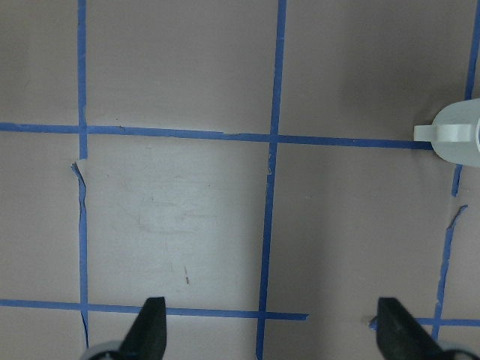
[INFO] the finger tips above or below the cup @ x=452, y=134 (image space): below
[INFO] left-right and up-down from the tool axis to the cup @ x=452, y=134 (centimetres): 20.3 to the right and 8.3 up
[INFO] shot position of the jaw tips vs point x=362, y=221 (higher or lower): lower
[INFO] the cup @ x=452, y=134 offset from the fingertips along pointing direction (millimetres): 211
